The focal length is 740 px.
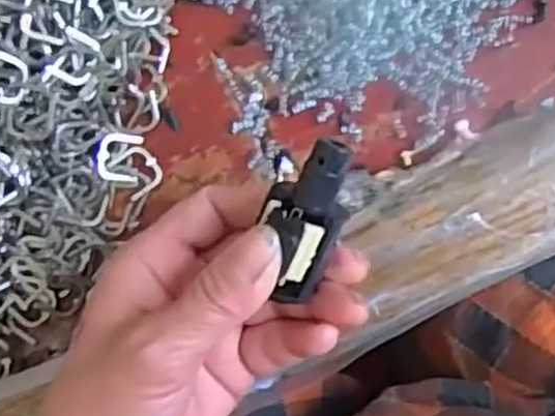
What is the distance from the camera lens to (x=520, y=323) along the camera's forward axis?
0.371 metres

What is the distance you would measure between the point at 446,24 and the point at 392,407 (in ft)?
0.649

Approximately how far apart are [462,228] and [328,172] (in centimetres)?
6.9

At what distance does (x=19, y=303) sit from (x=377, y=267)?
0.478 feet

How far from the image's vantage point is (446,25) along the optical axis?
10.89 inches

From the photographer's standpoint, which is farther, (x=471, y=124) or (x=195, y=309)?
(x=471, y=124)

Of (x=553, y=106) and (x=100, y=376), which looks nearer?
(x=100, y=376)

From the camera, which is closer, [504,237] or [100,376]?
[100,376]

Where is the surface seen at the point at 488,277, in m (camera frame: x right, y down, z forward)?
(0.078, 0.026, 0.269)

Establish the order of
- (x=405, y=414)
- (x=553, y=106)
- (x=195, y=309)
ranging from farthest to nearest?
(x=405, y=414), (x=553, y=106), (x=195, y=309)

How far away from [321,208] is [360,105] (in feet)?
0.240

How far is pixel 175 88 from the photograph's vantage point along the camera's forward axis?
0.985 feet

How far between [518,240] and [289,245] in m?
0.095

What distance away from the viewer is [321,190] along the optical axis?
22.7 cm

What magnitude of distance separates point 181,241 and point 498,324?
0.199 metres

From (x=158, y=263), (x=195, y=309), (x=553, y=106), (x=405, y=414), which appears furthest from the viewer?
(x=405, y=414)

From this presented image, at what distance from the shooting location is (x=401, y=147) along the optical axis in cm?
28.4

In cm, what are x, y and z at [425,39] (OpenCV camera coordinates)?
(5.7, -6.5, 27.8)

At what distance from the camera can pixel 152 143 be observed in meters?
0.302

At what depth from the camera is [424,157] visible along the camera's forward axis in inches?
11.07

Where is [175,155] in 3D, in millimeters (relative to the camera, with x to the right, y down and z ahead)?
(-41, -21, 302)

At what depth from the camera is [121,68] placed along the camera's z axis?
0.291 metres

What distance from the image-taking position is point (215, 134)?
0.298 meters
